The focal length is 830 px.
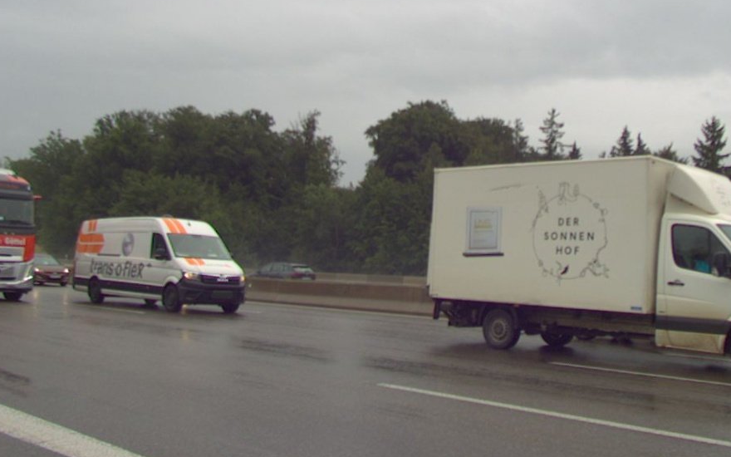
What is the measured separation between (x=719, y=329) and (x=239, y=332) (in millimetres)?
8625

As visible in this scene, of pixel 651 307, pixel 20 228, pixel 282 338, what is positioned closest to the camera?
pixel 651 307

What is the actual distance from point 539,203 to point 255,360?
5299 mm

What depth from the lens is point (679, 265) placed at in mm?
12074

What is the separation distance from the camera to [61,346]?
1299cm

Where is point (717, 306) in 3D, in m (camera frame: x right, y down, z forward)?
(4.92, 1.05, 11.48)

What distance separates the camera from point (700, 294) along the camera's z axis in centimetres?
1166

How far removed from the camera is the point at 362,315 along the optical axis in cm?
2553

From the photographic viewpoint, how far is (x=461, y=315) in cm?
1500

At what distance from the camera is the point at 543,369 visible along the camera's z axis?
1396 centimetres

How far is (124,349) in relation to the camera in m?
12.5

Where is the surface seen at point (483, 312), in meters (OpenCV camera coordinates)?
(2.06, 1.41, 14.42)

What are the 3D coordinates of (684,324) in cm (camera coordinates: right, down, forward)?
(457, 133, 1178)

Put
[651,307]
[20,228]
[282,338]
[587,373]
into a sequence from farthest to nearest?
[20,228], [282,338], [587,373], [651,307]

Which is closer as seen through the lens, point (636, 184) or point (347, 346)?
point (636, 184)

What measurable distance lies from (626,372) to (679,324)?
1.25 metres

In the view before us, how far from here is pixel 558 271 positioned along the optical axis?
1319 centimetres

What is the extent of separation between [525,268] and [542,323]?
1036 millimetres

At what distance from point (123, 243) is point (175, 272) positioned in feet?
10.6

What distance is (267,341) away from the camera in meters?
14.2

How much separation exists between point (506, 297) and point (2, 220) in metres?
17.6

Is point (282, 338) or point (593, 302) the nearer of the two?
point (593, 302)

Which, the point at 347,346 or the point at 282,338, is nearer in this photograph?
the point at 347,346
